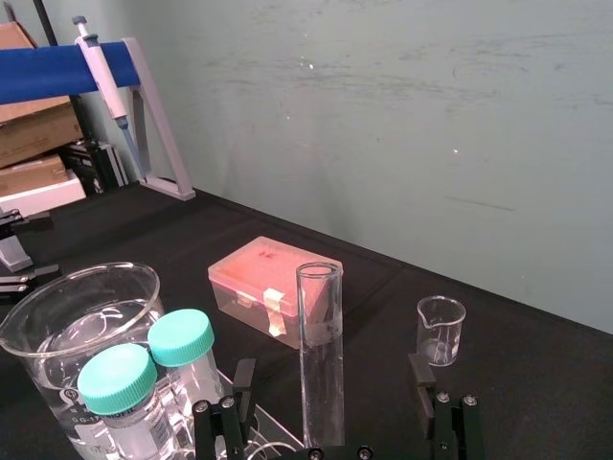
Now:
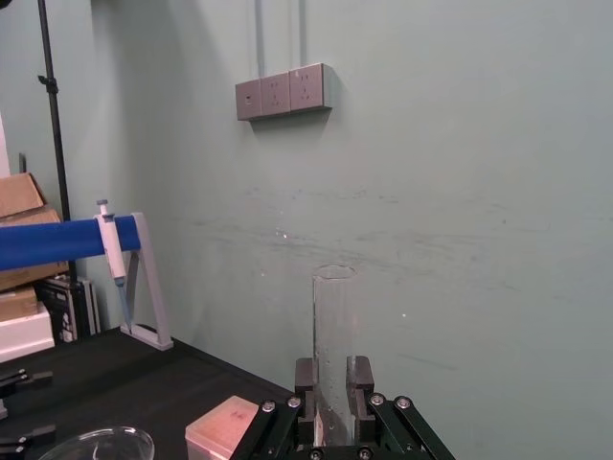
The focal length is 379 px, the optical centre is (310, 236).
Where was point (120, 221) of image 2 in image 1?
[108, 48]
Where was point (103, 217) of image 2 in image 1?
[85, 39]
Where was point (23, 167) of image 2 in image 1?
[12, 17]
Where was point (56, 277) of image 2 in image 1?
[78, 143]
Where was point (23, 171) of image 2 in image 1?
[11, 20]
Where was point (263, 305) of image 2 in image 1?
[291, 153]
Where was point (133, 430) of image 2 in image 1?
[131, 265]
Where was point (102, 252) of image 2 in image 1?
[95, 88]
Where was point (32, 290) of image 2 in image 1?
[57, 157]
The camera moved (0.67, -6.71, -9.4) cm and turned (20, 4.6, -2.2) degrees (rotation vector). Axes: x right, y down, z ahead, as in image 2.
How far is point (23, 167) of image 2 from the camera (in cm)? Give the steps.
Match in image 1: (12, 17)
Lens distortion: small
Corrected for the turn = (12, 17) rotated by (-20, -4.6, 2.2) degrees = (10, 151)
Shift in y = 151 − 167 = -16 px
Pixels from centre = 151 − 236 = -85 px
Depth = (focal length × move down − pixels from centre × move ahead) ÷ shift = (379 × (-6.71) − (-85) × (-9.4)) ÷ (-16) = (-2543.09 − 799) ÷ (-16) = -3342.09 ÷ (-16) = 208.9 cm
